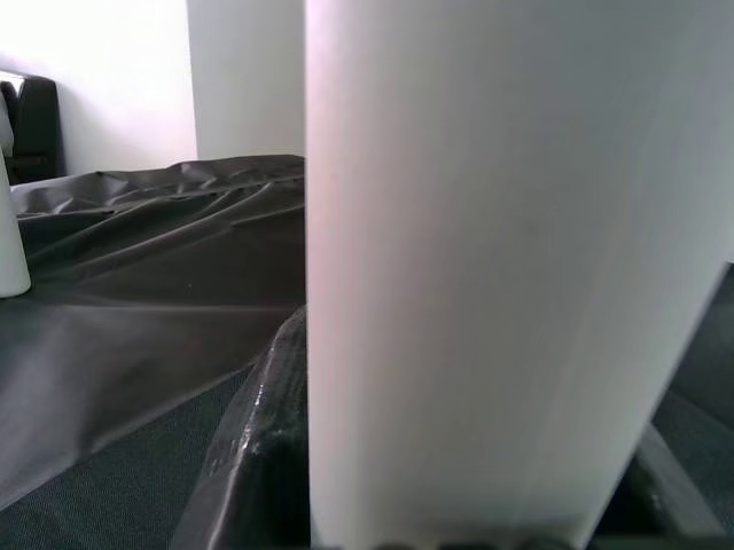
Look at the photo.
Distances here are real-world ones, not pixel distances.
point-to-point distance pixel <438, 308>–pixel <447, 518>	28 mm.
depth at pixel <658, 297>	50 mm.
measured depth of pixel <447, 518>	57 mm.
